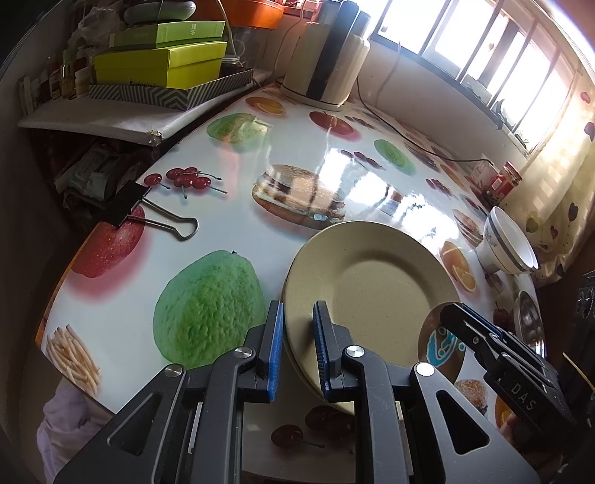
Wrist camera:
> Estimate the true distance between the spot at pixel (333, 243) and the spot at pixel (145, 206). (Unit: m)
0.160 m.
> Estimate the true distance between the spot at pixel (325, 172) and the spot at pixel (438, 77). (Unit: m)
0.568 m.
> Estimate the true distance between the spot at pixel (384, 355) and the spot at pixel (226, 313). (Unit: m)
0.106 m.
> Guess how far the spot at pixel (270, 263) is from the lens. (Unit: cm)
17.1 cm.
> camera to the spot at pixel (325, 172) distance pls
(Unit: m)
0.256 m.
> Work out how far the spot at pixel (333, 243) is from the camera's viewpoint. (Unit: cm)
15.0 cm.
